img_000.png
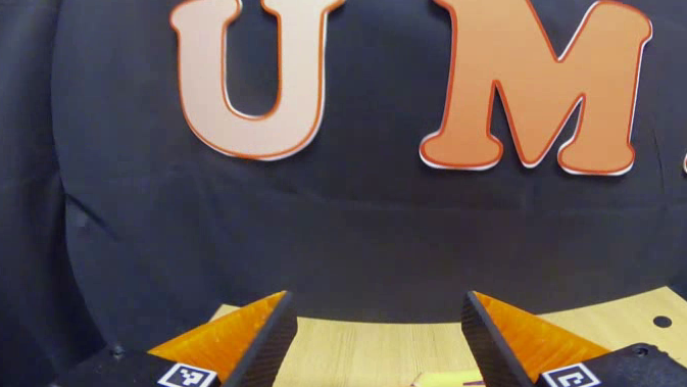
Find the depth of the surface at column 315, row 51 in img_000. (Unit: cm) 43.2 cm
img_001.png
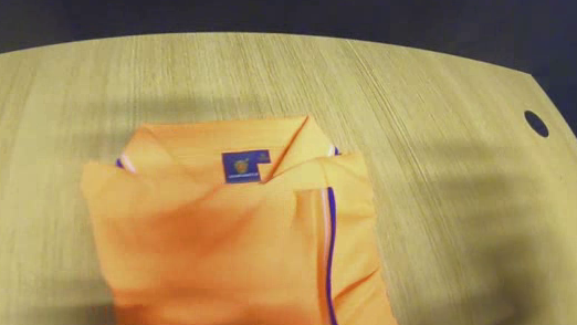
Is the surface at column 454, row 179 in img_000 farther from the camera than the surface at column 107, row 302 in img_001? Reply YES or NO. YES
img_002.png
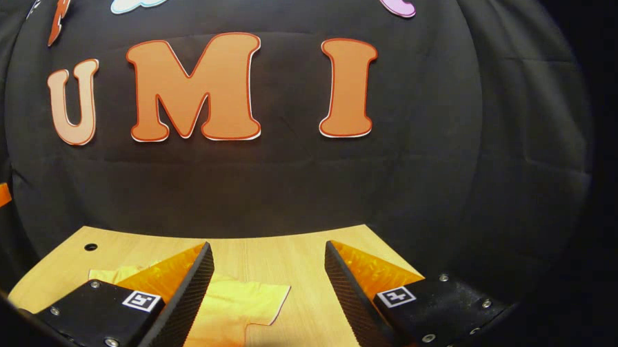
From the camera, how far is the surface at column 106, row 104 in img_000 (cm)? 49.9 cm
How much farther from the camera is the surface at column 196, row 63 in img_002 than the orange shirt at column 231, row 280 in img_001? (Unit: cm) 20.3 cm
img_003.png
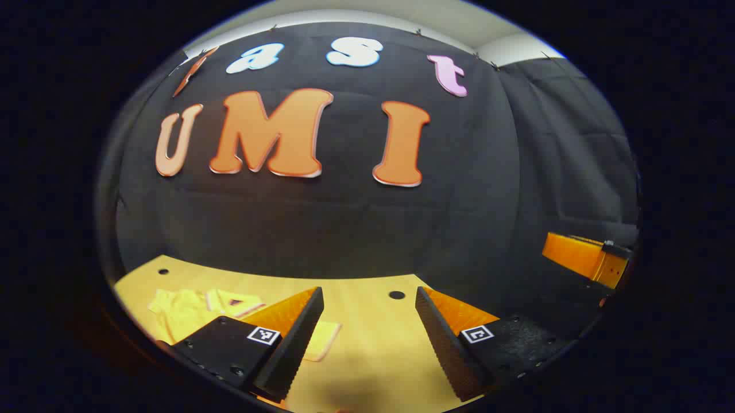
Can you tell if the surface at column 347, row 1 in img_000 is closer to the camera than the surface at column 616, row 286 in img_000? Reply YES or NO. YES
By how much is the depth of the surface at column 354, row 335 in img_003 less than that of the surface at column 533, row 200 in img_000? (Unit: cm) 6.7 cm
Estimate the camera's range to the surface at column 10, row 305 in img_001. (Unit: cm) 18.4 cm
